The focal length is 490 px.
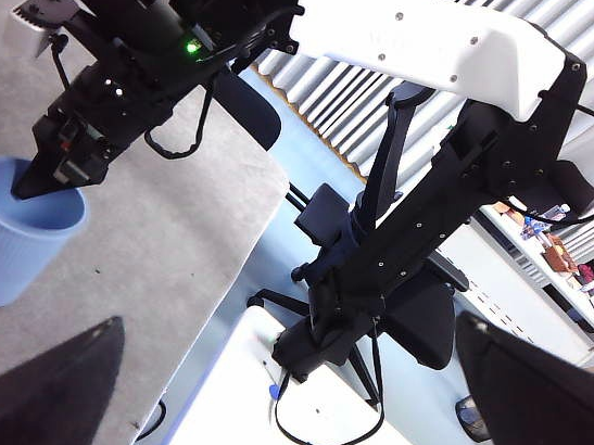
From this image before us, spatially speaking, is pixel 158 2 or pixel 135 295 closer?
pixel 158 2

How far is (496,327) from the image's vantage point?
0.120 metres

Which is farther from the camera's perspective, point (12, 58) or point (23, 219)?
point (12, 58)

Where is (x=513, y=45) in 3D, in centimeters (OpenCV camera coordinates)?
(16.1, -13.3, 37.5)

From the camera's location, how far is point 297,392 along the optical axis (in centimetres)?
61.2

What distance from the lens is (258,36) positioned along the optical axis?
1.165 ft

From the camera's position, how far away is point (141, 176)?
65.8 centimetres

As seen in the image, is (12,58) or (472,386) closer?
(472,386)

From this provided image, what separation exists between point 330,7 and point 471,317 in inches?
11.18

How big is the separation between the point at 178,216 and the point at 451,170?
0.361m

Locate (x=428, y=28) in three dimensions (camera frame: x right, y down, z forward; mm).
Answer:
(96, -142, 367)

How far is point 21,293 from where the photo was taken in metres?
0.439

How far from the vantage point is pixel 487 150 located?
436 mm

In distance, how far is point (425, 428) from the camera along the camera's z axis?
2.111m

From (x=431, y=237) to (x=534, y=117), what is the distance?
0.156 meters

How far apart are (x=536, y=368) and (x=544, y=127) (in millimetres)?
369

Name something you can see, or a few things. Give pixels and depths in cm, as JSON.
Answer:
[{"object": "cup", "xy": [0, 252], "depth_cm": 35.6}]

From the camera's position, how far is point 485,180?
0.460 m
